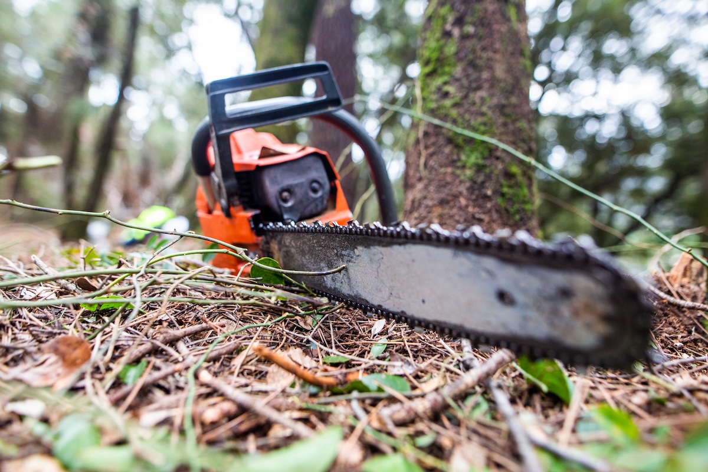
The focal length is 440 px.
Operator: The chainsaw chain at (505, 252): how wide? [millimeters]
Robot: 92
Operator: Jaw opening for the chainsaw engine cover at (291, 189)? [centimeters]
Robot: 11.3
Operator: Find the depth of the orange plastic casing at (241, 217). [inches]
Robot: 24.9
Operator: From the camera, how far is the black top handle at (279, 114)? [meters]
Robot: 0.616
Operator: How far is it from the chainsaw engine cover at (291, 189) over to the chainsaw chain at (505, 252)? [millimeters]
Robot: 350
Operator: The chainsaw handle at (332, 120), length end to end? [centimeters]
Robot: 30.7
